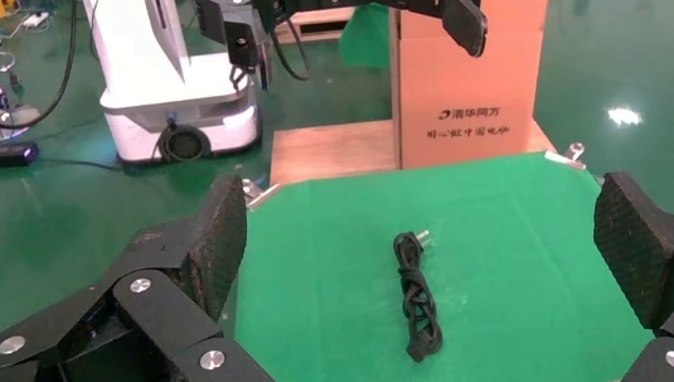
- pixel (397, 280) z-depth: 71.9 cm.
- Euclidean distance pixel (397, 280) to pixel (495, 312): 13.0 cm.
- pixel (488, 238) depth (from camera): 76.8 cm.
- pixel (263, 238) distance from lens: 80.5 cm.
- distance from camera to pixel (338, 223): 82.4 cm.
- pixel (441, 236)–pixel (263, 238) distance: 25.4 cm.
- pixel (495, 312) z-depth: 67.1 cm.
